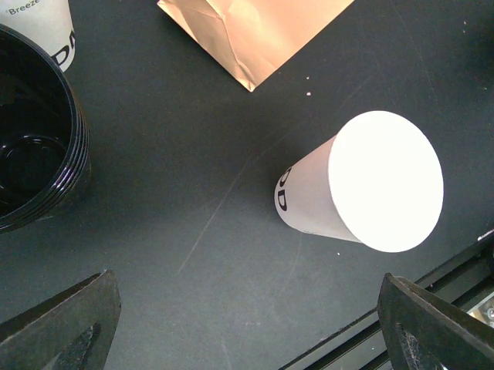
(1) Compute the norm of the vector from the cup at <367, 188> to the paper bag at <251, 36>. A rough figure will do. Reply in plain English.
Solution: distance from the cup at <367, 188> to the paper bag at <251, 36> is roughly 14 centimeters
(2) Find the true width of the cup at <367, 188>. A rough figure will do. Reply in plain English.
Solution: A grasp on the cup at <367, 188> requires a jaw opening of about 10 centimeters.
